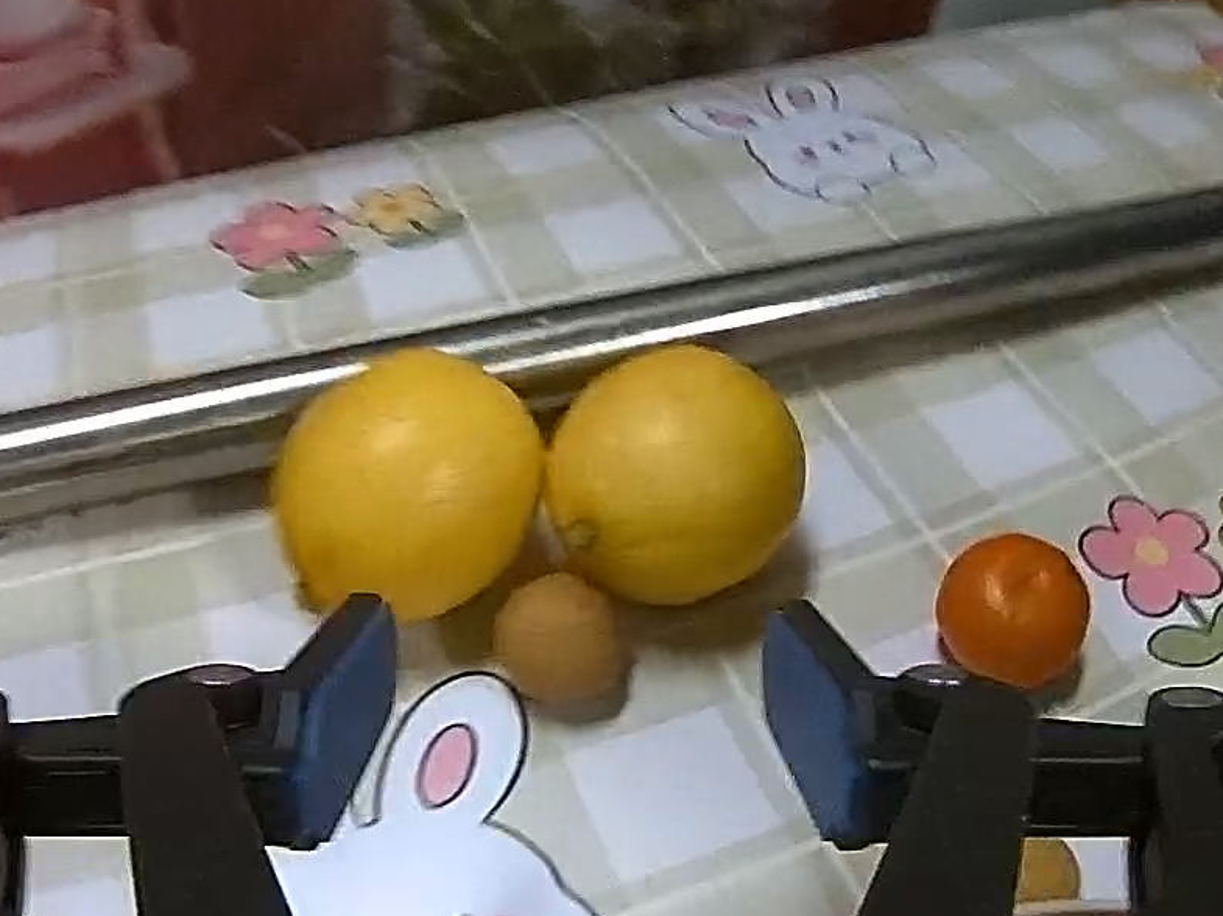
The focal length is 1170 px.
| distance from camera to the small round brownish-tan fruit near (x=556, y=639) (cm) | 23.5 |
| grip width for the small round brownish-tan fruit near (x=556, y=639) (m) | 0.026 |
